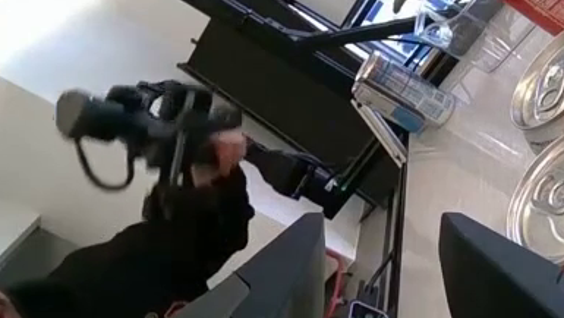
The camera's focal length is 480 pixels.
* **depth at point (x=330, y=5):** 3.47 m
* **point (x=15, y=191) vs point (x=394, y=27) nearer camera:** point (x=394, y=27)
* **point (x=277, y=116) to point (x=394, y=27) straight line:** 2.75 m
